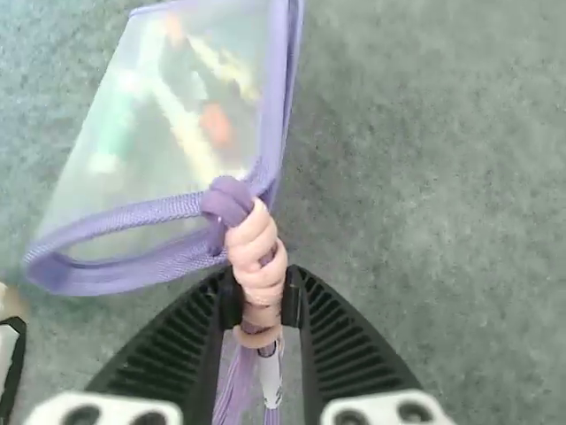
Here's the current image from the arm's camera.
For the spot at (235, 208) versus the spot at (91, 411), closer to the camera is the spot at (91, 411).
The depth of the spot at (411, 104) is 30 cm.
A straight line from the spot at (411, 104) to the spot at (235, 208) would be 23 cm long.
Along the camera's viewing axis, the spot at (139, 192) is 25 cm out.
